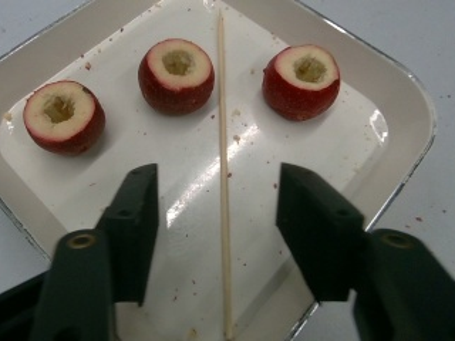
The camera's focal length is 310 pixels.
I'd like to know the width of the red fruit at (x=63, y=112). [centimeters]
3.0 centimeters
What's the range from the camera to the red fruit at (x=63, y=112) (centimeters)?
12.2 centimeters
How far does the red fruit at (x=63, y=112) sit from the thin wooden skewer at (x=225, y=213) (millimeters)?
75 millimeters
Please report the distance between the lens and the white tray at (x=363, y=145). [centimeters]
13.2 centimeters
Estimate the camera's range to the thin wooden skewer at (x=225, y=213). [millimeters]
120 millimeters
